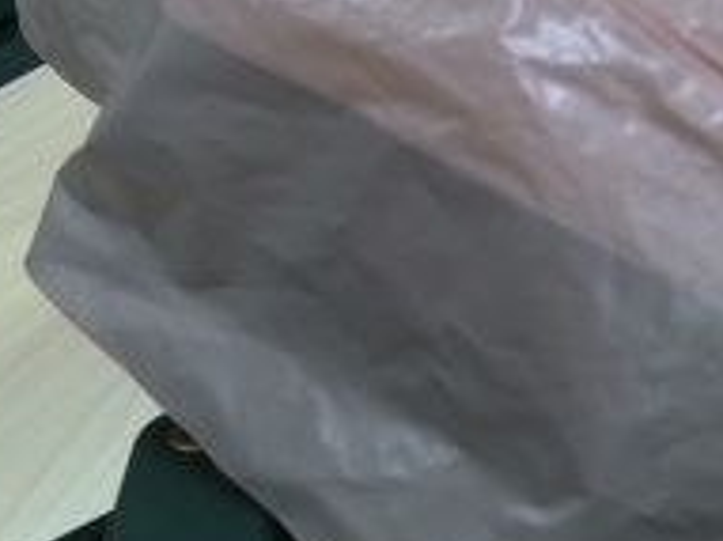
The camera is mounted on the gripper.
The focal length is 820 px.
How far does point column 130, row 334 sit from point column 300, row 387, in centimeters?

1.8 centimeters

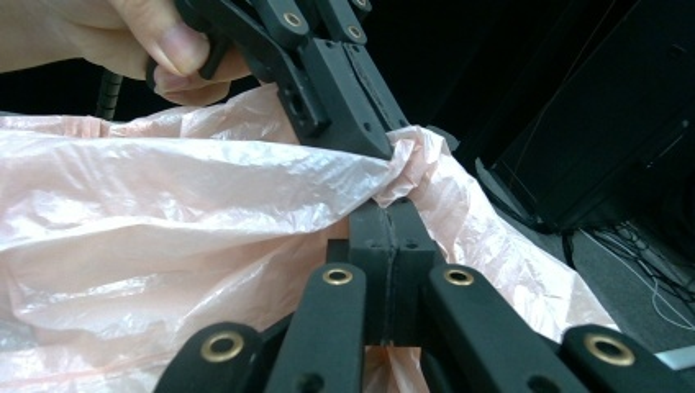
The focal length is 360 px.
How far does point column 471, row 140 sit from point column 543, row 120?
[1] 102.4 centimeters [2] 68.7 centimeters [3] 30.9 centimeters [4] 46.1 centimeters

[3]

